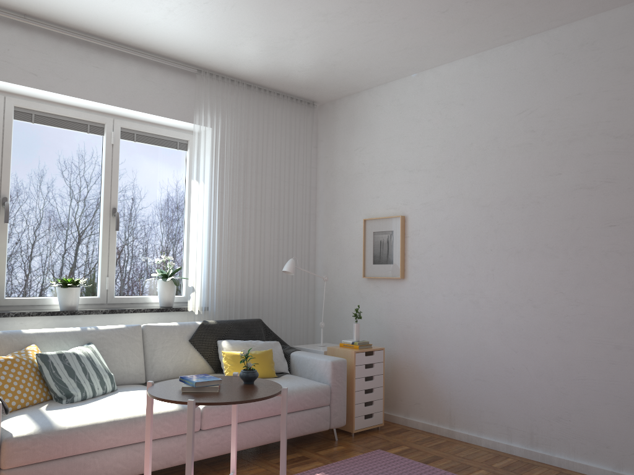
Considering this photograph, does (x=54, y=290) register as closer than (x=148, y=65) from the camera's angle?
Yes

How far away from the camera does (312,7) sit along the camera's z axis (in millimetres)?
3478

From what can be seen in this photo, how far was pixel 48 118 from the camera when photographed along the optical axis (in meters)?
4.01

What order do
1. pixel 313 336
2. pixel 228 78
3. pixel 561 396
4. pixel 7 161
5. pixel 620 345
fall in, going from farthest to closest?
pixel 313 336 > pixel 228 78 > pixel 7 161 > pixel 561 396 > pixel 620 345

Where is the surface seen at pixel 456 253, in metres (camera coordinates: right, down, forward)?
(1.07, 0.05, 4.20)

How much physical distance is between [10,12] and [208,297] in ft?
7.95

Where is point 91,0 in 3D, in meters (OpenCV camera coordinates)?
(-1.41, -1.55, 3.44)

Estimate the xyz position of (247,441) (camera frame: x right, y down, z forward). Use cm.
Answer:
(-44, 122, 343)

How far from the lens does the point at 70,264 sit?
409 centimetres

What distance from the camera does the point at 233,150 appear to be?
4.68m

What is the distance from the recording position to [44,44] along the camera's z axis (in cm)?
378

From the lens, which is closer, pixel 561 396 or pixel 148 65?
pixel 561 396

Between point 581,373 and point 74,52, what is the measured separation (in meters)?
4.07

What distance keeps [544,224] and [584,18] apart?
1.36 metres

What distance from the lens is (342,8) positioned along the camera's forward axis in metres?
3.50

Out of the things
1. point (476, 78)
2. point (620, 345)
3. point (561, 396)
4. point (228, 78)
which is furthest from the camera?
point (228, 78)

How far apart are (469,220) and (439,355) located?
107cm

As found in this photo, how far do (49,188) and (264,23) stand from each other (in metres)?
1.96

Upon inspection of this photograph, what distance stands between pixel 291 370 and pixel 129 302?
139 centimetres

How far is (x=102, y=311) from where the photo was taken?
13.0 ft

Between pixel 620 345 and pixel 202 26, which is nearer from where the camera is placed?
pixel 620 345

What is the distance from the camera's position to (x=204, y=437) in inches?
127

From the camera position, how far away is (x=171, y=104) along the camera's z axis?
441 centimetres
